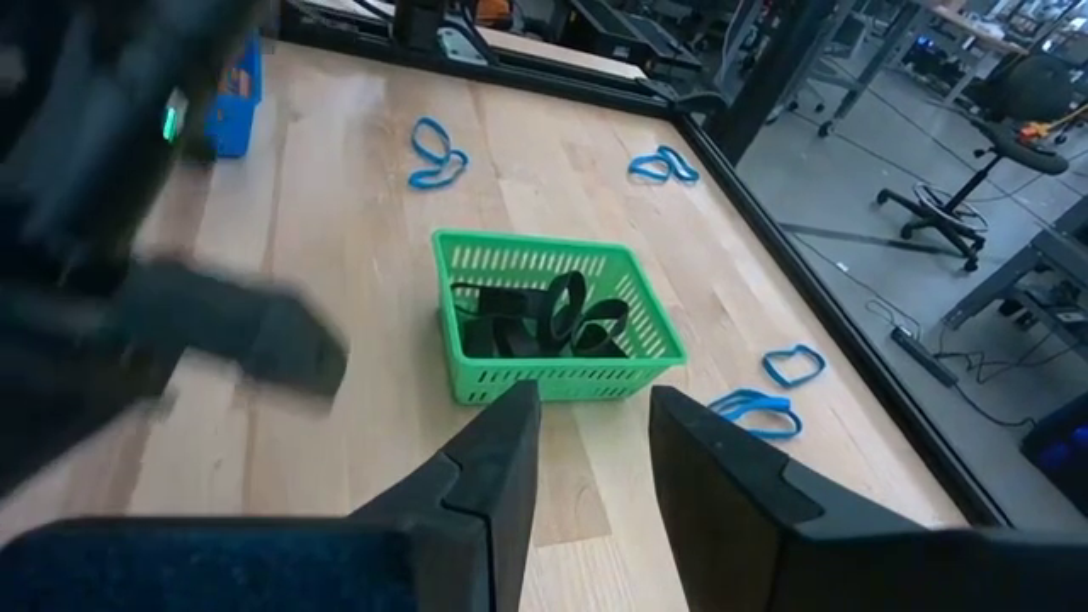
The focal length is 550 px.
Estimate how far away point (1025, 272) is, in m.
2.365
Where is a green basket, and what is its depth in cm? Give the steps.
Location: (500, 260)
Opposite edges: (557, 239), (563, 401)
Size in pixels = sqrt((563 - 557)^2 + (401 - 239)^2) = 162 px
Real size ≈ 11.6 cm
Distance from the camera = focal length * real size / size in pixels = 550 * 11.6 / 162 = 39.4 cm
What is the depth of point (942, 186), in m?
3.565
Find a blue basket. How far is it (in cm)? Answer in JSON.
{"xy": [228, 126], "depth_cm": 40.6}
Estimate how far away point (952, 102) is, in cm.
444.9
